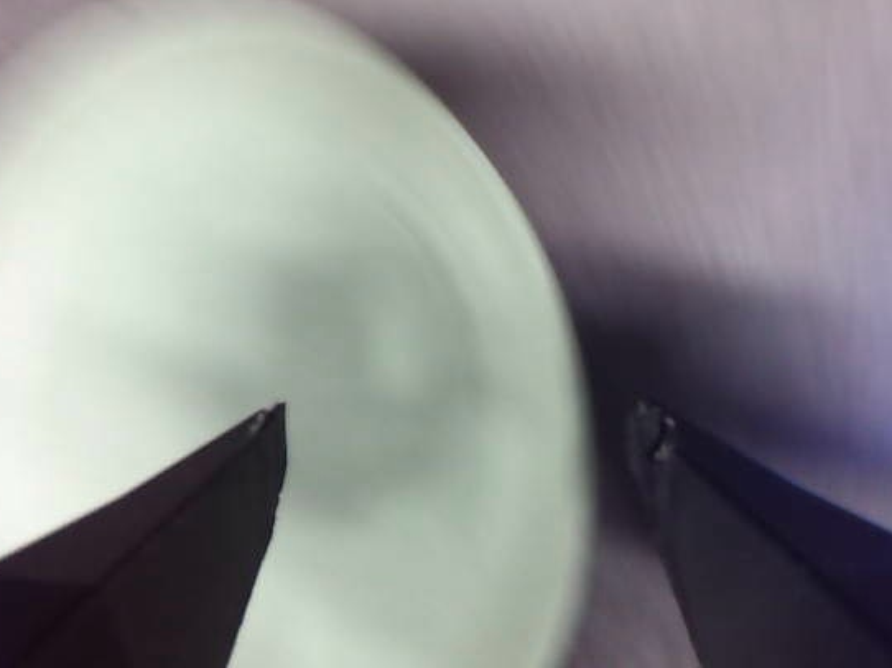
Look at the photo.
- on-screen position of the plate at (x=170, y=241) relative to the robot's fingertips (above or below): Above.
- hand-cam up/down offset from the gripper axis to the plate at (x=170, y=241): Up 8 mm.
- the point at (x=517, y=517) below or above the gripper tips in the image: Below.
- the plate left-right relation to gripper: Left.
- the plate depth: 207 mm.
